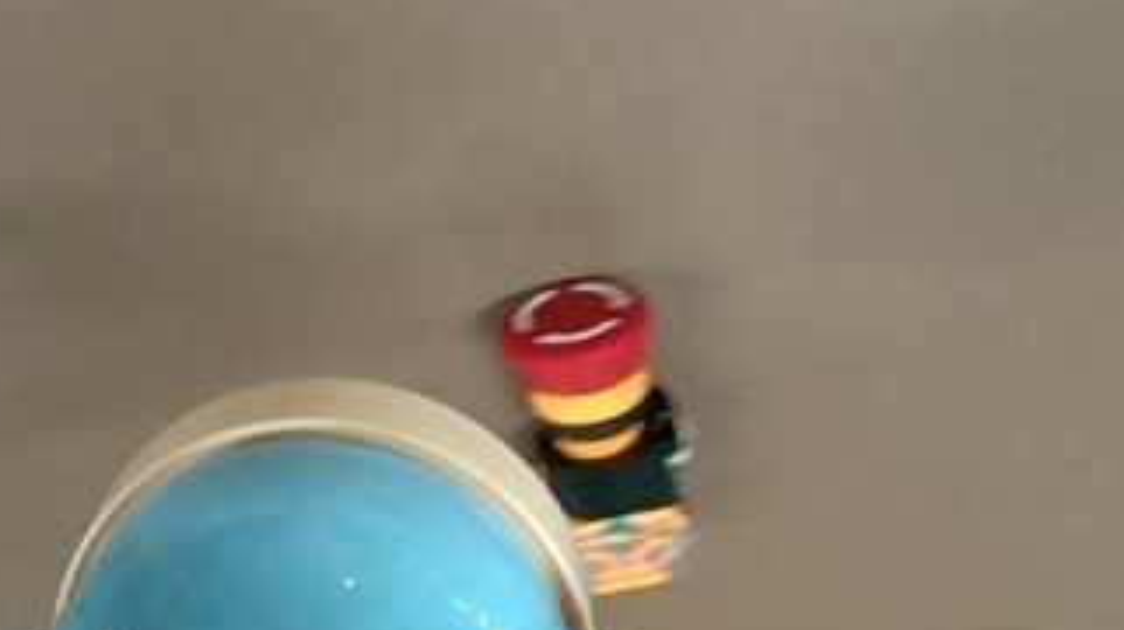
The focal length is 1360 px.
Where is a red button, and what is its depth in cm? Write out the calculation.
Pixel: (576, 337)
Opposite edges: (502, 336), (649, 336)
Span in pixels = 649 - 502 = 147 px
Real span ≈ 3.6 cm
Depth = focal length × real span / span in pixels = 1360 × 3.6 / 147 = 33.3 cm
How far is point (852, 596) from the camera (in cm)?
38.2
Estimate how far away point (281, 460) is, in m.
0.143
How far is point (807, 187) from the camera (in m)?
0.341
